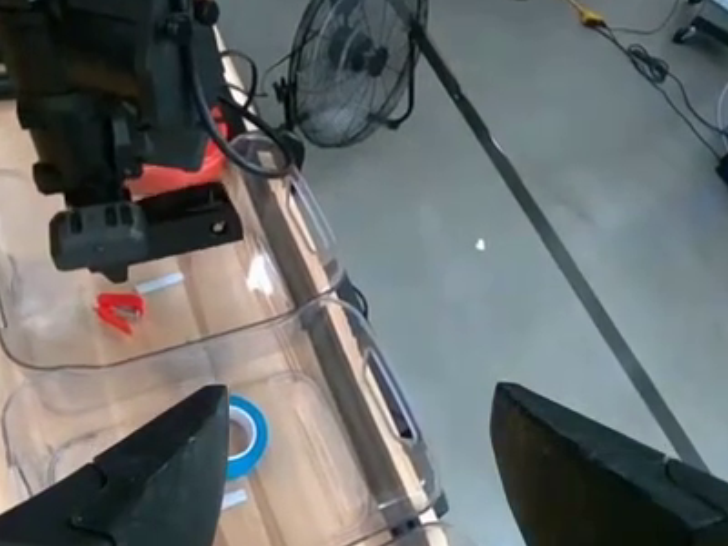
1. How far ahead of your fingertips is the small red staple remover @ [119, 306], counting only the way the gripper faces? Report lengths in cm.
About 38.2 centimeters, forward only.
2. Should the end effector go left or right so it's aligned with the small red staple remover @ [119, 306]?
My answer: left.
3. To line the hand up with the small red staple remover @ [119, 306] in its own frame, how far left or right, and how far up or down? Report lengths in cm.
Move the gripper 18.1 centimeters left and 12.4 centimeters down.
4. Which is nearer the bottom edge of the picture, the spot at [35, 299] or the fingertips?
The fingertips are closer to the bottom edge than the spot at [35, 299].
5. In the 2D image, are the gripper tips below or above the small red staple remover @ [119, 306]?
In the 2D image, the gripper tips are below the small red staple remover @ [119, 306].
